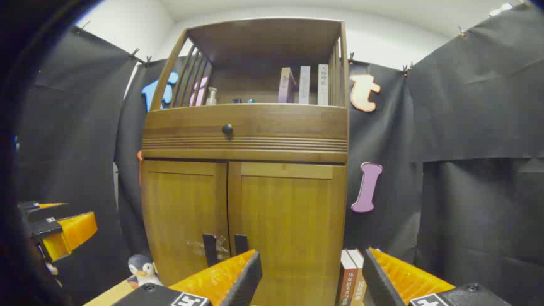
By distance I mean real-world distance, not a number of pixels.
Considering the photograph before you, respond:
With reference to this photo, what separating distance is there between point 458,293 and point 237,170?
459 millimetres

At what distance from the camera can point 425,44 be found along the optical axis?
1.052 metres

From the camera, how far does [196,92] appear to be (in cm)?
77.1

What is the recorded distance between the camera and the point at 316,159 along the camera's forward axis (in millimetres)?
445

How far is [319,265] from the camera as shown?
424mm

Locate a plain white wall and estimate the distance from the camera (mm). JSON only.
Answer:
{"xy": [387, 37], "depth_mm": 1096}

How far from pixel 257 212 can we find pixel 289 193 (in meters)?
0.093

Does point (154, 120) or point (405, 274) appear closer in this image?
point (405, 274)

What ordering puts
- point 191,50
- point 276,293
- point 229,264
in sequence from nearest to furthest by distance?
point 229,264 < point 276,293 < point 191,50

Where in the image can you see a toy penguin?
(142, 270)

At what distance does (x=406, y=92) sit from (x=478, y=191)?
0.832 meters

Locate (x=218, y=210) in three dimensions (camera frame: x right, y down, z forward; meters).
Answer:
(-0.136, 0.154, 0.464)

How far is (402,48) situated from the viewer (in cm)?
106.8

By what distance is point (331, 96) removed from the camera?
64.5cm

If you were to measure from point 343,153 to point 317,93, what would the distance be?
1.276ft

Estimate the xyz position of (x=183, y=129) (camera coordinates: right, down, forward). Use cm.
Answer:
(-23.3, -7.3, 48.6)

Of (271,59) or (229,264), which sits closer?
(229,264)

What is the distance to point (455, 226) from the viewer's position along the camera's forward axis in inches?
20.06

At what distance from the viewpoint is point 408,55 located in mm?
1053
